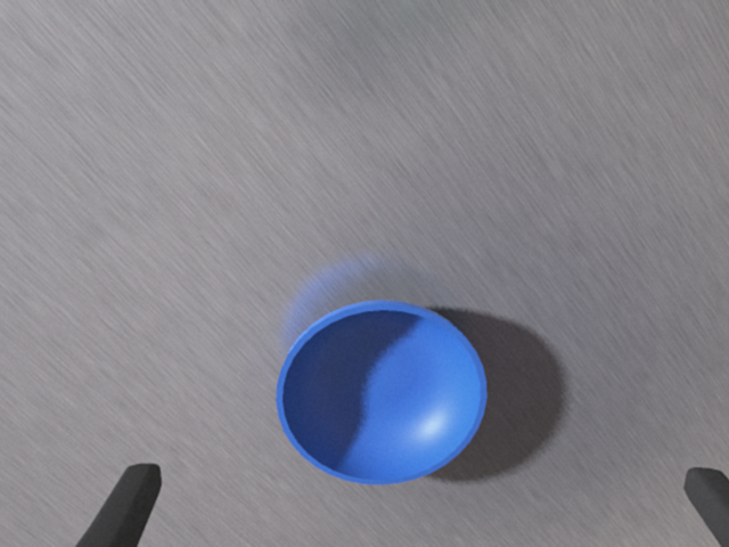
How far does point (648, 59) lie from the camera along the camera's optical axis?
11.74 inches

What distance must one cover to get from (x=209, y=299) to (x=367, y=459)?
0.110 m

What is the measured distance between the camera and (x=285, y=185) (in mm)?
313

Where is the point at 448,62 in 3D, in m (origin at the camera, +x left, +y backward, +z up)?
(-0.035, -0.295, 0.088)

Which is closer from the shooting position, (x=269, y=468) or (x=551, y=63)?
(x=551, y=63)

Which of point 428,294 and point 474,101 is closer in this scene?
point 474,101

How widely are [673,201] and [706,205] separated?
16mm

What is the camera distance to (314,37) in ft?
0.950

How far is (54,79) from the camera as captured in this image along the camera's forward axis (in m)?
0.292

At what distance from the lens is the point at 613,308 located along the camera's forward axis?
34.2 cm

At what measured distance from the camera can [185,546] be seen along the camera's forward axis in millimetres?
388

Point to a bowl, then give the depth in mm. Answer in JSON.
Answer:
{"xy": [381, 392], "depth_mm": 351}

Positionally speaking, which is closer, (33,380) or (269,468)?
(33,380)

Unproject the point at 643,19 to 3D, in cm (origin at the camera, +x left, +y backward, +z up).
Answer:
(-11.4, -29.2, 10.4)

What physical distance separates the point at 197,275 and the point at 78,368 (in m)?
0.079

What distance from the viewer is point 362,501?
38.1cm

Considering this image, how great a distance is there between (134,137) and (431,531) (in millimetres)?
256

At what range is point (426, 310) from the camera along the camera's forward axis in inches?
12.20
